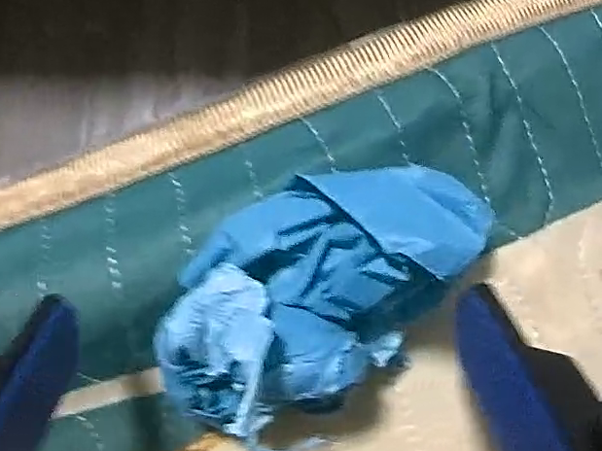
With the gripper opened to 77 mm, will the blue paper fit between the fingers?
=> Yes
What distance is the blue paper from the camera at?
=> About 120 mm
